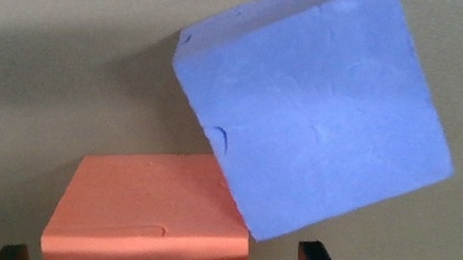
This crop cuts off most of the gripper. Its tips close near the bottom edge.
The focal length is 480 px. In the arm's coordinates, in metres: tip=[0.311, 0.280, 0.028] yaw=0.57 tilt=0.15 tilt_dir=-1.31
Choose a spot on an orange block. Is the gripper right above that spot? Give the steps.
Orange block: pixel (145, 237)
Going straight down, the gripper lands at: (164, 253)
Offset right in the picture ≈ -0.003 m
Offset up in the picture ≈ 0.022 m
Picture right, in the arm's axes = (cos(yaw), sin(yaw)) = (cos(0.57), sin(0.57)) = (0.842, 0.540)
Picture up, in the arm's axes = (-sin(yaw), cos(yaw)) = (-0.540, 0.842)
Move = offset right × picture right + offset up × picture up = -0.003 × (0.842, 0.540) + 0.022 × (-0.540, 0.842) = (-0.014, 0.017) m
New position = tip + move = (0.311, 0.280) + (-0.014, 0.017) = (0.297, 0.297) m
Length of the move = √((-0.014)² + 0.017²) = 0.022 m
Lined up (within 0.02 m)? 0.022 ≥ 0.02, so no
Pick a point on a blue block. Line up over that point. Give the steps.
Blue block: pixel (301, 78)
Going straight down, the gripper lands at: (164, 253)
Offset right in the picture ≈ 0.039 m
Offset up in the picture ≈ 0.069 m
Picture right, in the arm's axes = (cos(yaw), sin(yaw)) = (cos(0.57), sin(0.57)) = (0.842, 0.540)
Picture up, in the arm's axes = (-sin(yaw), cos(yaw)) = (-0.540, 0.842)
Move = offset right × picture right + offset up × picture up = 0.039 × (0.842, 0.540) + 0.069 × (-0.540, 0.842) = (-0.004, 0.079) m
New position = tip + move = (0.311, 0.280) + (-0.004, 0.079) = (0.307, 0.359) m
Length of the move = √((-0.004)² + 0.079²) = 0.079 m
Lined up before the move (within 0.02 m)? 0.079 ≥ 0.02, so no
